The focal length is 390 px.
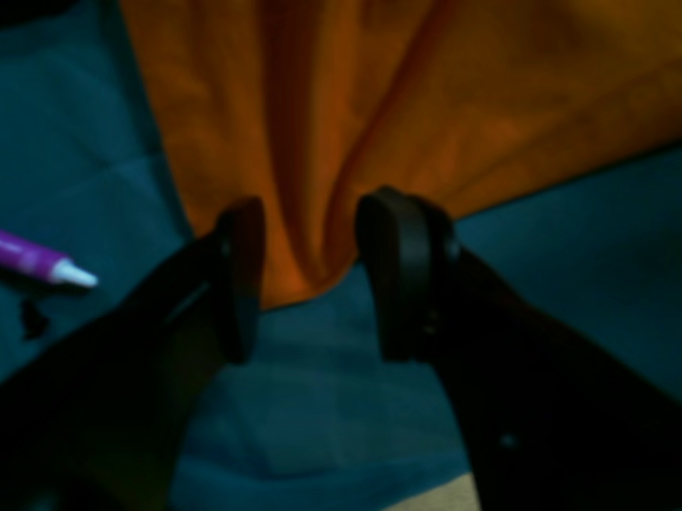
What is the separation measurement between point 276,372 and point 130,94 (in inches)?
5.63

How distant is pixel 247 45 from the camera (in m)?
0.152

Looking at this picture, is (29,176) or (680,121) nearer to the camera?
(680,121)

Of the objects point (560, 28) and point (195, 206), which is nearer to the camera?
point (560, 28)

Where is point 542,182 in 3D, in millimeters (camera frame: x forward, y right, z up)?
(156, 80, 29)

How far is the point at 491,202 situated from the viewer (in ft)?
0.527

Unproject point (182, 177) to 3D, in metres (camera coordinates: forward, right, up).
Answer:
(0.169, -0.070, 0.035)

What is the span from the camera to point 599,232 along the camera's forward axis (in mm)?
159

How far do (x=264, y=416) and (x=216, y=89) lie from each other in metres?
0.154

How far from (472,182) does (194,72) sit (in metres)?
0.122

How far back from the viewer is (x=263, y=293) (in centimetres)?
17.5

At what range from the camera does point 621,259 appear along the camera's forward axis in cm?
16.0

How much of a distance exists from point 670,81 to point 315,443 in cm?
21.0

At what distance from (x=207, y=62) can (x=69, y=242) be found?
0.361 ft

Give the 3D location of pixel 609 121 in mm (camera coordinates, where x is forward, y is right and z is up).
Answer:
(145, 99, 50)

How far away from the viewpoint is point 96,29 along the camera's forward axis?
0.531 feet

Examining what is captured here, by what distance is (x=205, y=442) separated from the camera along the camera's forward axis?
0.662 feet

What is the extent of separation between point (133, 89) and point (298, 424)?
0.173m

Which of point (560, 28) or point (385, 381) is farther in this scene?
point (385, 381)

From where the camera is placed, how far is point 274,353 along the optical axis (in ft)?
0.608

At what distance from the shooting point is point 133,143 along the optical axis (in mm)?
170
